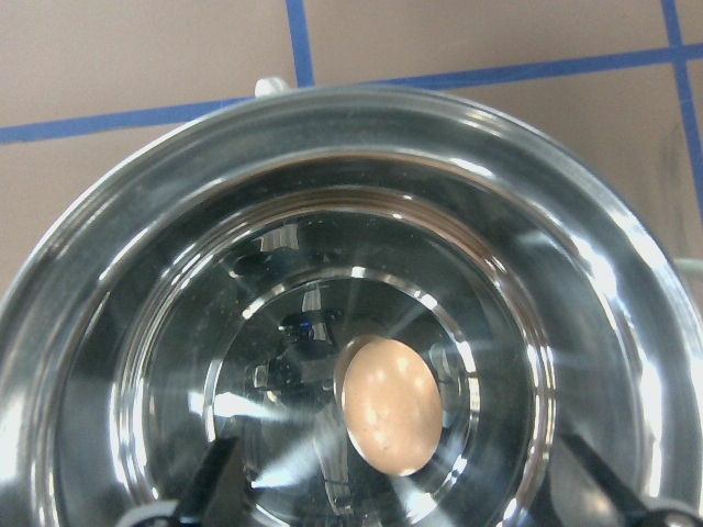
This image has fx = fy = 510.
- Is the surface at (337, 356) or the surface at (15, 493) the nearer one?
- the surface at (15, 493)
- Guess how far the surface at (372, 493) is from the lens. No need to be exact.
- 0.24 m
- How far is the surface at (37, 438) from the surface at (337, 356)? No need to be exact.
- 0.13 m
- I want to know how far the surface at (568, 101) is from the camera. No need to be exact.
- 0.31 m
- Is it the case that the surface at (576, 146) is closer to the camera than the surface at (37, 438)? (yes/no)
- no
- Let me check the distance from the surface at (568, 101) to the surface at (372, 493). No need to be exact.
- 0.25 m
